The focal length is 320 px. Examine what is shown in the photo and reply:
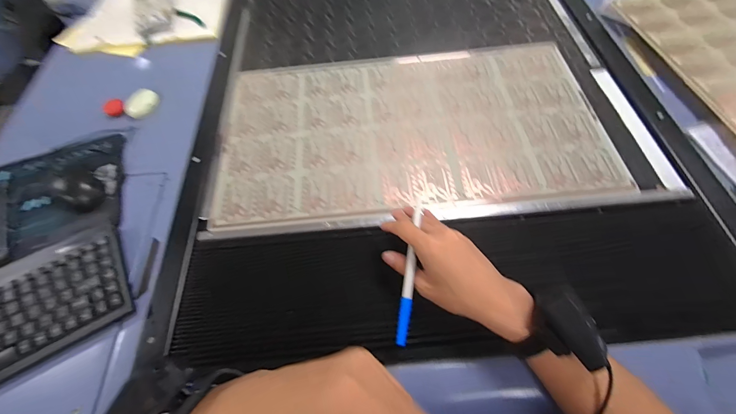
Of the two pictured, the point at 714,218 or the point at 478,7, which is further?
the point at 478,7

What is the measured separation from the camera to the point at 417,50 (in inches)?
25.16

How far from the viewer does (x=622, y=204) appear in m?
0.458

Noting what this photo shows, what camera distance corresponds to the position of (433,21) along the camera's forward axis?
26.83 inches

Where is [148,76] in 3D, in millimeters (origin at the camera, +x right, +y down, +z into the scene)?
(-434, -258, 634)

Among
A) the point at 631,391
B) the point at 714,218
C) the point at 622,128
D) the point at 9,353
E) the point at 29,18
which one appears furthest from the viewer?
the point at 29,18

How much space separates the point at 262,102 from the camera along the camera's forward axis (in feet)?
1.906

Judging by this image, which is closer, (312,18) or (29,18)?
(312,18)

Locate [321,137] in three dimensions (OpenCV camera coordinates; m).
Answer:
(-0.078, -0.117, 0.538)

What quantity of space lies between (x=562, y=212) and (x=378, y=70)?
1.324ft

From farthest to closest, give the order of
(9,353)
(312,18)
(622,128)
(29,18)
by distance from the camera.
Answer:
(29,18), (312,18), (622,128), (9,353)

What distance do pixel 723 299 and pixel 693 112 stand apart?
299mm

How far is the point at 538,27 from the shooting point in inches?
25.45

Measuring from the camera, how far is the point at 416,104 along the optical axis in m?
0.564

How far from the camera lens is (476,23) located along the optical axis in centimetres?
66.6

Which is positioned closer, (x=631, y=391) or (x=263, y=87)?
(x=631, y=391)

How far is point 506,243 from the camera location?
481mm

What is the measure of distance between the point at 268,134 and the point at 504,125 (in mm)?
395

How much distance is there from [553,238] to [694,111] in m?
0.328

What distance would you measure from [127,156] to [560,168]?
69.7 cm

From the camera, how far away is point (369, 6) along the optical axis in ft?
2.362

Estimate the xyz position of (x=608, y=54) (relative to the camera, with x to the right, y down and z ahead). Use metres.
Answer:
(0.451, -0.286, 0.601)

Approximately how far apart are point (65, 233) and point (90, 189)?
74mm
